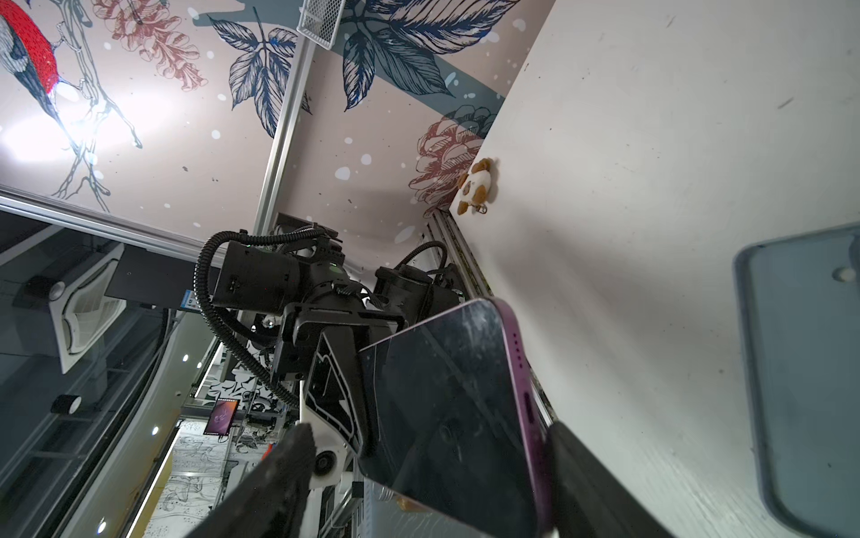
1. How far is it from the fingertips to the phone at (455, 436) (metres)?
0.022 metres
